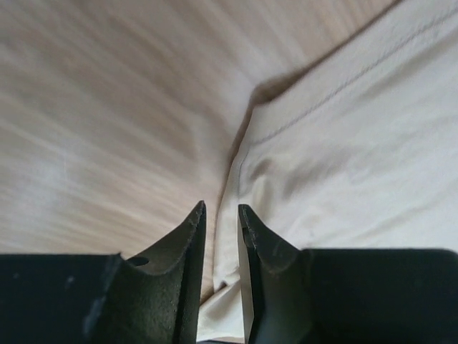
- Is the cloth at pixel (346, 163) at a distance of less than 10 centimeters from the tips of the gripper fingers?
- yes
